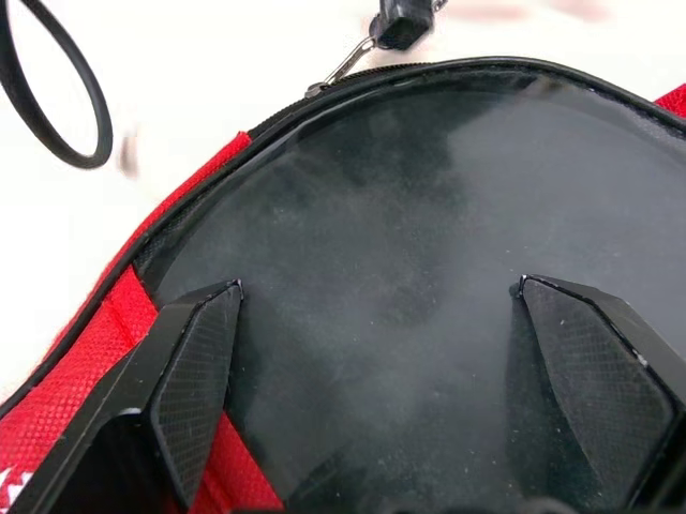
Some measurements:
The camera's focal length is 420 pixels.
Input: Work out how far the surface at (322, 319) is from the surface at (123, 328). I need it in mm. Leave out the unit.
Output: 44
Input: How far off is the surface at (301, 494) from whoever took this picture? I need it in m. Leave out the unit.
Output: 0.083
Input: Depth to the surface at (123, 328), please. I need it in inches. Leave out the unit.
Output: 3.5
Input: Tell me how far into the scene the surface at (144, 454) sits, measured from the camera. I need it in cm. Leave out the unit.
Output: 6.1
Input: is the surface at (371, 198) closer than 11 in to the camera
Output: Yes
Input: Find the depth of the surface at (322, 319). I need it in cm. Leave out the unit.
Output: 10.3
